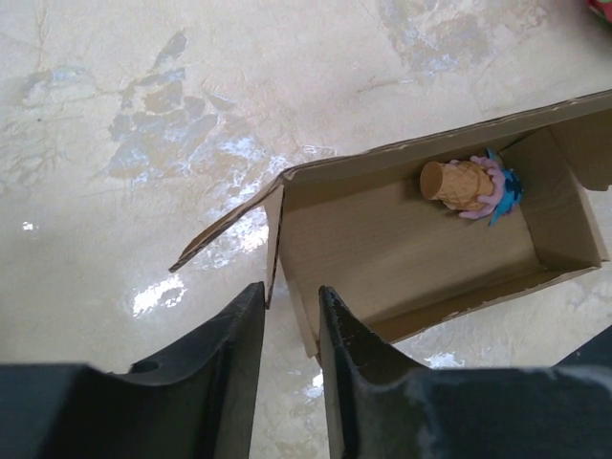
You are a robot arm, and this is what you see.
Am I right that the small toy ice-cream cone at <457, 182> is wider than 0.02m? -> yes
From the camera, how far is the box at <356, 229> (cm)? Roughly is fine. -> 26cm, roughly.
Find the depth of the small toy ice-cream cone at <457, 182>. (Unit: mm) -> Around 225mm.
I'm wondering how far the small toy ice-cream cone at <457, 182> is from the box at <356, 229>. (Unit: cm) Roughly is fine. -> They're about 7cm apart.
